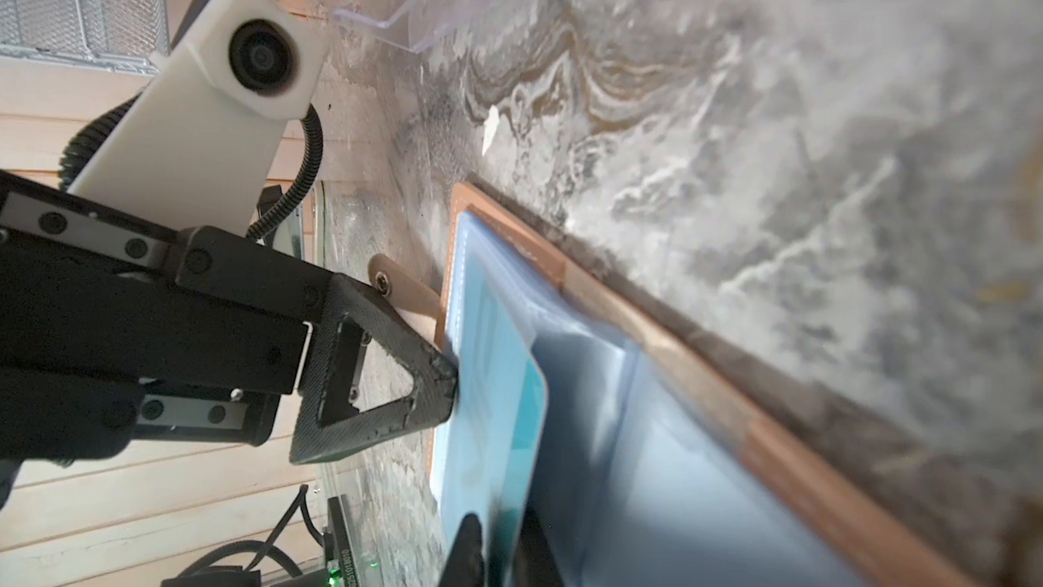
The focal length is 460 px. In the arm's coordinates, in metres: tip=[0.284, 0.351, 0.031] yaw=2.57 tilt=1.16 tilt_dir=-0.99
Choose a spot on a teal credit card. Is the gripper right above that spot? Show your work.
Teal credit card: at (498, 414)
Spot straight below the gripper: (558, 516)
Error right in the image ≈ -0.007 m
Error up in the image ≈ 0.022 m
Image right, in the arm's axes = (cos(yaw), sin(yaw)) = (cos(2.57), sin(2.57)) = (-0.841, 0.541)
Image up, in the arm's axes = (-sin(yaw), cos(yaw)) = (-0.541, -0.841)
Move = error right · image right + error up · image up = -0.007 · (-0.841, 0.541) + 0.022 · (-0.541, -0.841) = (-0.006, -0.022) m
Goal = tip + move = (0.284, 0.351) + (-0.006, -0.022) = (0.278, 0.329) m
Length of the move = √((-0.006)² + (-0.022)²) = 0.023 m
Lined up (within 0.02 m)? 0.023 ≥ 0.02, so no
